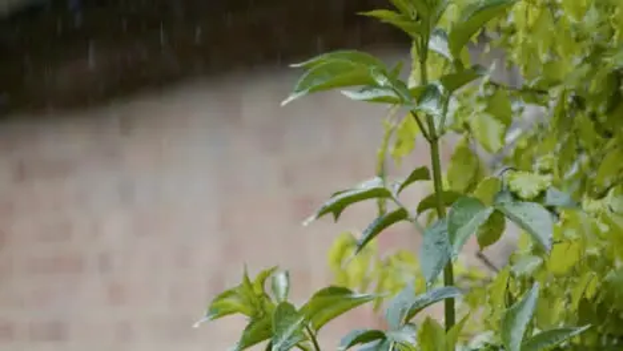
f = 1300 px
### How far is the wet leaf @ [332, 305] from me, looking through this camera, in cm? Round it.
Roughly 124 centimetres

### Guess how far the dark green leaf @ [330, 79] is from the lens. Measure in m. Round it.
Roughly 1.20 metres

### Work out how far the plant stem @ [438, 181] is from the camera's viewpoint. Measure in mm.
Roughly 1282 millimetres

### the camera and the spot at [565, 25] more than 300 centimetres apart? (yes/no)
No

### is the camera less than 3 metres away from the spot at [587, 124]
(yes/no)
Yes

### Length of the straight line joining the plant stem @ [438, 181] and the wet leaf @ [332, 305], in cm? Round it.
Roughly 16 centimetres

